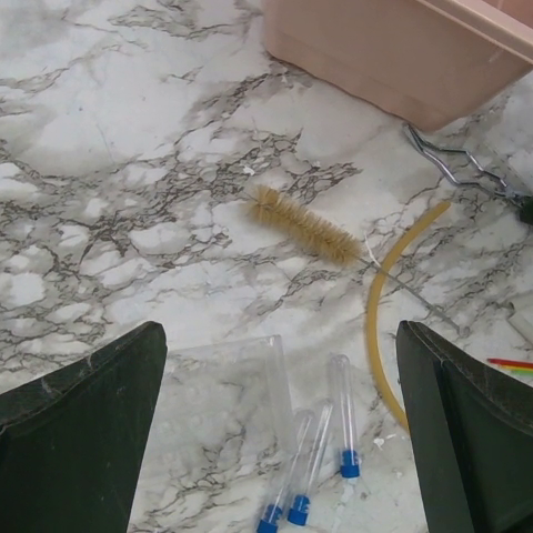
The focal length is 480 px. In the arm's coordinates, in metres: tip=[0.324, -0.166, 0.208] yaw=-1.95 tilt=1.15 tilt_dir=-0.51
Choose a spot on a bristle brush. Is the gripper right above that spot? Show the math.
Bristle brush: pixel (277, 211)
Where the gripper would land: (216, 369)
Error right in the picture ≈ 0.036 m
Error up in the picture ≈ 0.111 m
Picture right, in the arm's axes = (cos(yaw), sin(yaw)) = (cos(-1.95), sin(-1.95)) = (-0.370, -0.929)
Picture up, in the arm's axes = (-sin(yaw), cos(yaw)) = (0.929, -0.370)
Move = error right × picture right + error up × picture up = 0.036 × (-0.370, -0.929) + 0.111 × (0.929, -0.370) = (0.090, -0.075) m
Goal = tip + move = (0.324, -0.166) + (0.090, -0.075) = (0.414, -0.241) m
Distance to move = √(0.090² + (-0.075)²) = 0.117 m
Lined up (within 0.02 m)? 0.117 ≥ 0.02, so no
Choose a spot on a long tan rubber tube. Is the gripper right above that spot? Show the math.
Long tan rubber tube: pixel (431, 215)
Where the gripper would land: (216, 369)
Error right in the picture ≈ 0.168 m
Error up in the picture ≈ 0.125 m
Picture right, in the arm's axes = (cos(yaw), sin(yaw)) = (cos(-1.95), sin(-1.95)) = (-0.370, -0.929)
Picture up, in the arm's axes = (-sin(yaw), cos(yaw)) = (0.929, -0.370)
Move = error right × picture right + error up × picture up = 0.168 × (-0.370, -0.929) + 0.125 × (0.929, -0.370) = (0.054, -0.202) m
Goal = tip + move = (0.324, -0.166) + (0.054, -0.202) = (0.378, -0.368) m
Distance to move = √(0.054² + (-0.202)²) = 0.209 m
Lined up (within 0.02 m)? 0.209 ≥ 0.02, so no
